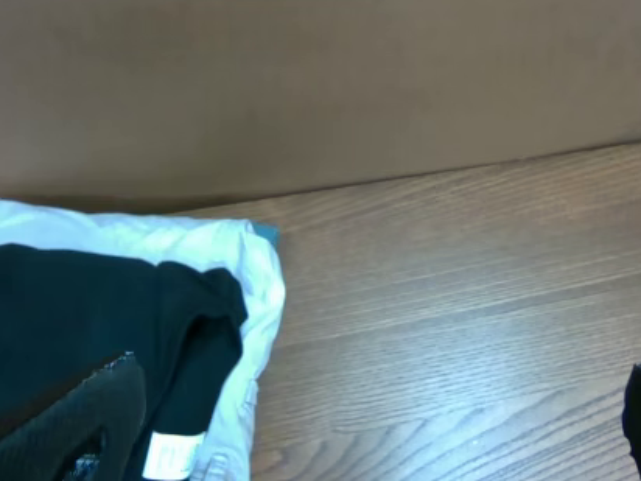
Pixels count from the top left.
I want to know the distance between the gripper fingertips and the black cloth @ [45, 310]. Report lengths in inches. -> The distance separating the black cloth @ [45, 310] from the fingertips is 13.3in.
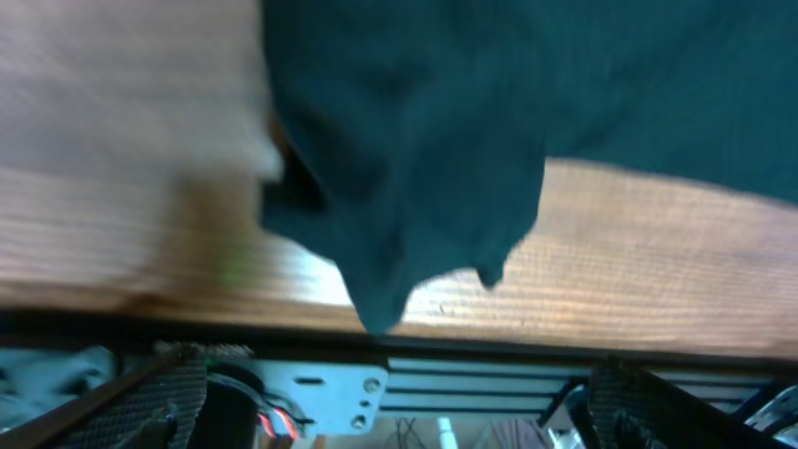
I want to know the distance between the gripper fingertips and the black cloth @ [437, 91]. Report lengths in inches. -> The distance separating the black cloth @ [437, 91] from the fingertips is 4.6in.
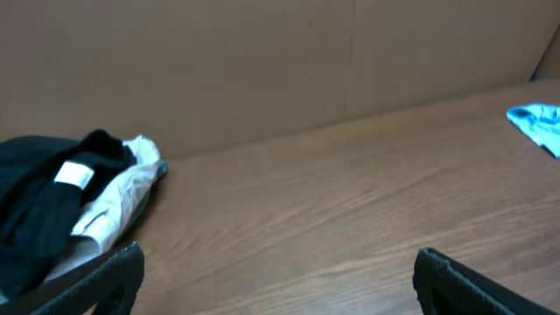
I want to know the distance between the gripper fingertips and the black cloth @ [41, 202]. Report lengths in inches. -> The distance separating the black cloth @ [41, 202] from the fingertips is 13.3in.
